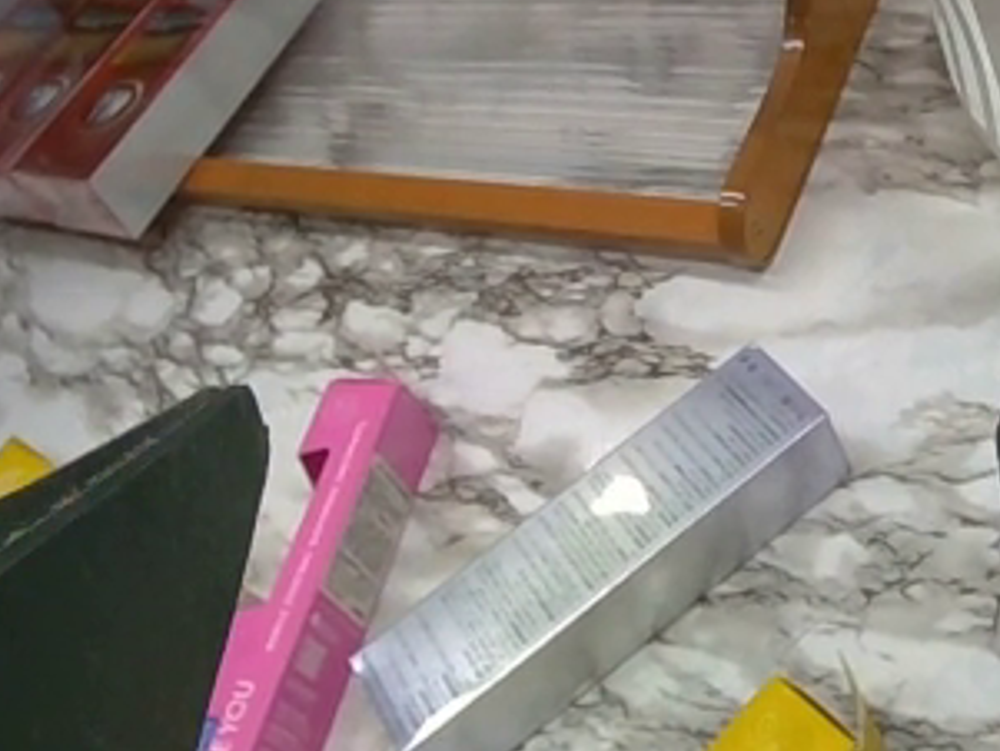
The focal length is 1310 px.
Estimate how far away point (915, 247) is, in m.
0.498
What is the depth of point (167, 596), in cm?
12.2
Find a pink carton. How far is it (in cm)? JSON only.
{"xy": [370, 440], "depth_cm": 47.4}
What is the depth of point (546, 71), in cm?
62.3
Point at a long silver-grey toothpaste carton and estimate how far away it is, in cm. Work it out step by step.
Position in the image: (576, 589)
Edges: (393, 735), (807, 397)
Size in pixels = sqrt((807 - 393)^2 + (735 - 397)^2) = 534 px
Actual size: about 16.5 cm
Depth = focal length * actual size / size in pixels = 1310 * 16.5 / 534 = 40.5 cm
